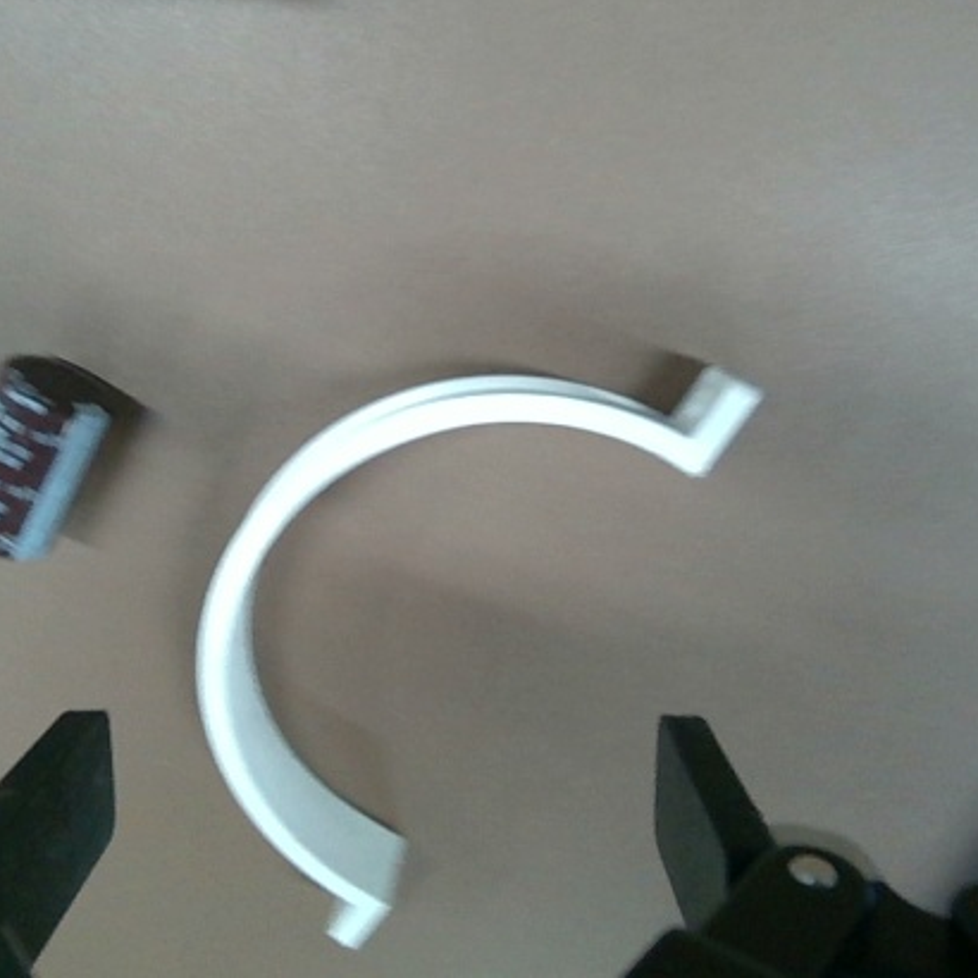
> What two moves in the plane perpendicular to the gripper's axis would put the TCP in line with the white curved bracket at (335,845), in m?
left: 0.021 metres / down: 0.072 metres
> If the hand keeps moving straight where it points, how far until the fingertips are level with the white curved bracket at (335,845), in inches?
3.8 inches
